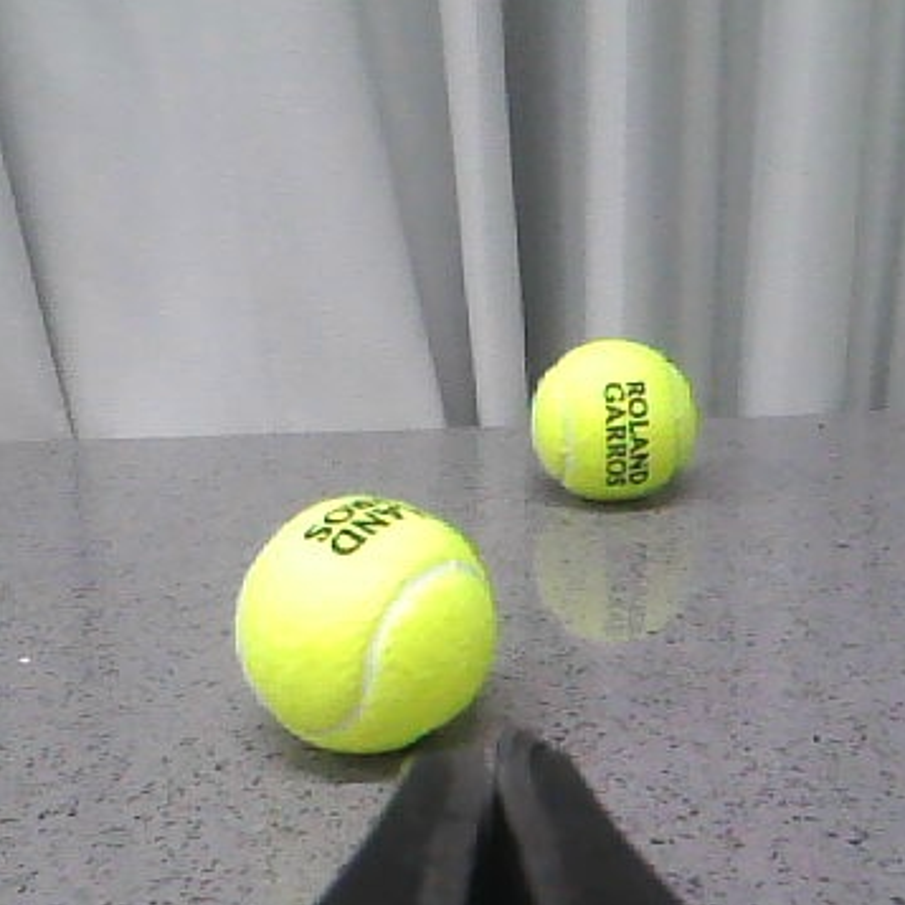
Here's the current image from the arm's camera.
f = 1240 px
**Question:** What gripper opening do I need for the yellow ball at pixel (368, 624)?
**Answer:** Around 68 mm

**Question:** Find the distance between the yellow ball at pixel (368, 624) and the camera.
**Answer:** Around 302 mm

